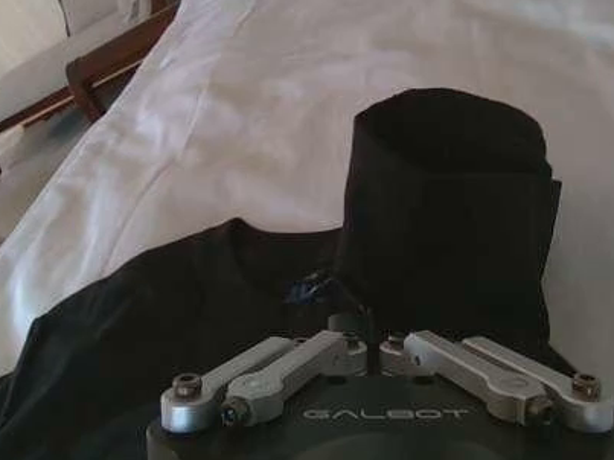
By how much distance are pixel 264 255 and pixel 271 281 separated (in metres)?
0.026

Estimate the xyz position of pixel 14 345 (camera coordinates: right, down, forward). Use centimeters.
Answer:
(-25.0, 9.8, 53.2)

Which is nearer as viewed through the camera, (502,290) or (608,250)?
(502,290)

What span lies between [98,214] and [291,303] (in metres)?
0.337

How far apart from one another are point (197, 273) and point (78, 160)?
49.2 centimetres

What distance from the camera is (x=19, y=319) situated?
1.843 ft

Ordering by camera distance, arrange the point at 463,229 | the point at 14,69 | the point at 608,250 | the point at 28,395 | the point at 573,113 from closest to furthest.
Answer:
1. the point at 463,229
2. the point at 608,250
3. the point at 573,113
4. the point at 28,395
5. the point at 14,69

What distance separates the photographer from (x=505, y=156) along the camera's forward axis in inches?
10.00

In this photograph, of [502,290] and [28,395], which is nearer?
[502,290]

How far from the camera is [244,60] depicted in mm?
727

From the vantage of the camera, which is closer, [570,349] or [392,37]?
[570,349]

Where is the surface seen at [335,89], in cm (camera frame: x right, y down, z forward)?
(2.7, -13.0, 54.1)

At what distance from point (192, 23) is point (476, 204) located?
940 mm

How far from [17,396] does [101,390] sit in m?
0.085

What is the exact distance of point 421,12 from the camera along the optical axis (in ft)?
1.842

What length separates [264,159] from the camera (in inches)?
20.26

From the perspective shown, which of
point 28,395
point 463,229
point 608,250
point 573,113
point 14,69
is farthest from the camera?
point 14,69

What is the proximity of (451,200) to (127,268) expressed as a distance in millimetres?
308

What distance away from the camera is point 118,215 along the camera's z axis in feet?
1.891

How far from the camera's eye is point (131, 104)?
919mm

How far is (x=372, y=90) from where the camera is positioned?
0.502 metres

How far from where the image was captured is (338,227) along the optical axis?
39.8 centimetres

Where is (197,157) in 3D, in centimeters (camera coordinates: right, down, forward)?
(-10.7, -7.2, 59.0)
